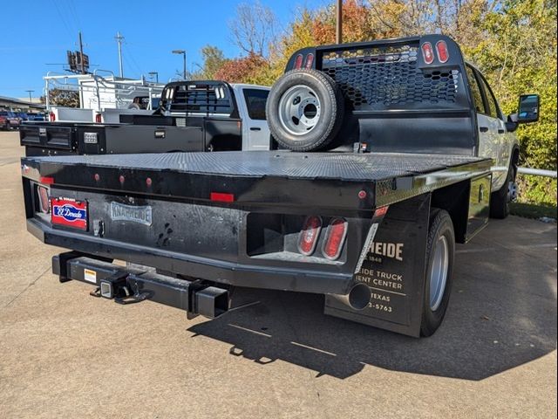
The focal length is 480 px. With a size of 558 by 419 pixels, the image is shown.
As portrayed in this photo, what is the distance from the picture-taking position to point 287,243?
2.66 metres

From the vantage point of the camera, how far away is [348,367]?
318 cm

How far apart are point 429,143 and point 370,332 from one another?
1948 millimetres

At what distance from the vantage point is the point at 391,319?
10.7 ft

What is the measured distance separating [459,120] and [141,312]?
3.31m

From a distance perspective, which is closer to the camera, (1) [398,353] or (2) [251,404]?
(2) [251,404]

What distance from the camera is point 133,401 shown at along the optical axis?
9.02ft

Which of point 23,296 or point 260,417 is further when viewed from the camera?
point 23,296

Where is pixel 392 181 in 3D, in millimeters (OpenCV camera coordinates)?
(565, -141, 2393)

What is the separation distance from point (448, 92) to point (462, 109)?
24 centimetres

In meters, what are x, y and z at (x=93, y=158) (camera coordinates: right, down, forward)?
(-1.40, -0.39, 3.65)

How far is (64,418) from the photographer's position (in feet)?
8.47

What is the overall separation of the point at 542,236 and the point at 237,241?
5222mm

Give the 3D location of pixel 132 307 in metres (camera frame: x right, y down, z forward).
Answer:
(-1.25, 0.84, 4.12)

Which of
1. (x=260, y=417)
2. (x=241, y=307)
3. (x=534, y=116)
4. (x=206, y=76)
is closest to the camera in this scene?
(x=260, y=417)

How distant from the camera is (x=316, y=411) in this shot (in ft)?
8.76

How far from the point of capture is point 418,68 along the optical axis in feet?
15.4

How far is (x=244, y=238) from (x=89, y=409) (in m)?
1.28

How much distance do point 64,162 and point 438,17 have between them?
611 inches

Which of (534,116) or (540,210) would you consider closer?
(534,116)

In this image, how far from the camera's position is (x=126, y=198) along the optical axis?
3068 millimetres

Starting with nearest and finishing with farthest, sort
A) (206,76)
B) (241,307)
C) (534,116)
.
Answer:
(241,307), (534,116), (206,76)

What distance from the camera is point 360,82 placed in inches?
198
